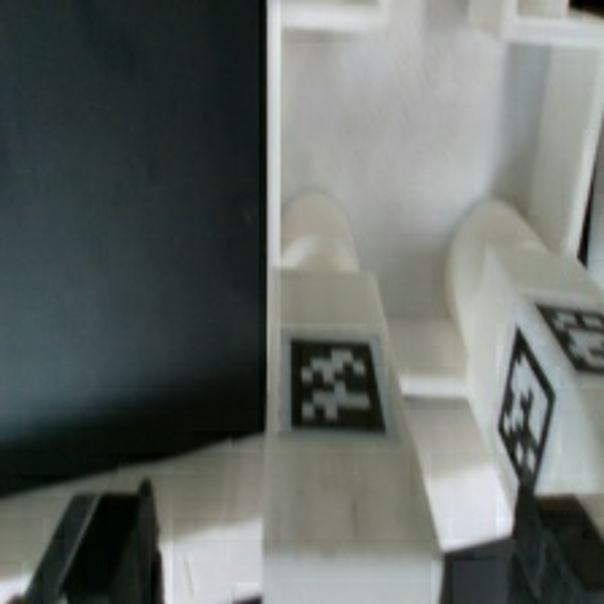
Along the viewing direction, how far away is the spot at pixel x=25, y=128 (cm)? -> 15.4 centimeters
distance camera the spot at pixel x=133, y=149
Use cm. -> 15.7 centimeters
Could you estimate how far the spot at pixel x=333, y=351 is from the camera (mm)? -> 104 millimeters
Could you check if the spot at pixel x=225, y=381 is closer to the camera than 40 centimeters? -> Yes
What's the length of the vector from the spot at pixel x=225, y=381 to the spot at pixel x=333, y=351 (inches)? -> 3.5 inches
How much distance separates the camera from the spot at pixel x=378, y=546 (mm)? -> 75 millimeters
